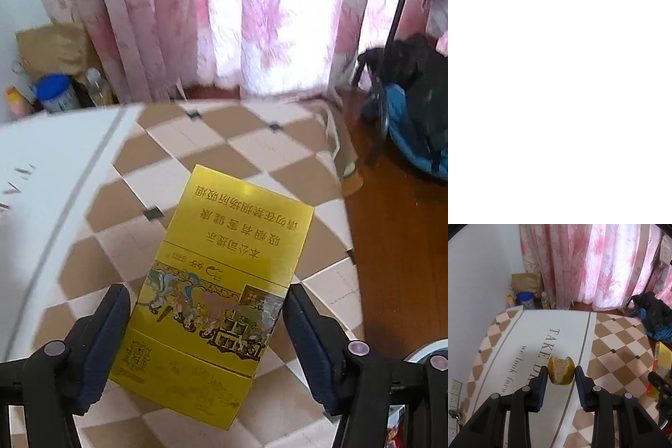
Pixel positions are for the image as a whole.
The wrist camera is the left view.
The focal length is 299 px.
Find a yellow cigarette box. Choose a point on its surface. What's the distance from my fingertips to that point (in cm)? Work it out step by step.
Where the fingertips would meet: at (207, 295), depth: about 12.9 cm
Yellow cigarette box: at (213, 291), depth: about 10.4 cm
Ahead = object depth - fingertip depth = 10.4 - 12.9 = -2.5 cm
Right of the fingertips: about 0.2 cm
Down from the fingertips: about -0.9 cm
Straight-line distance = sqrt(ahead^2 + right^2 + down^2) = sqrt((-2.5)^2 + 0.2^2 + (-0.9)^2) = 2.7 cm
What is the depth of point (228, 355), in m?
0.095
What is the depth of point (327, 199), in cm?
23.2
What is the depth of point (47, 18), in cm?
76.5
